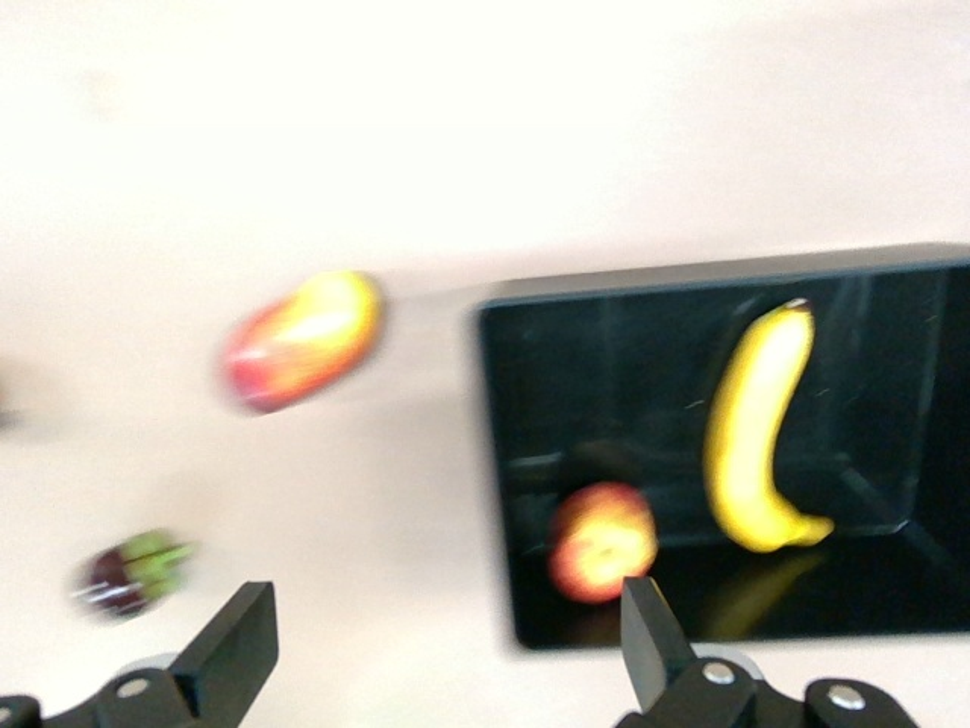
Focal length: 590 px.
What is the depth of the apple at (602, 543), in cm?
41.4
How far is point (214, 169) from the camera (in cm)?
39.2
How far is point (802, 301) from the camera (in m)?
0.39
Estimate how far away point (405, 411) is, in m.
0.45
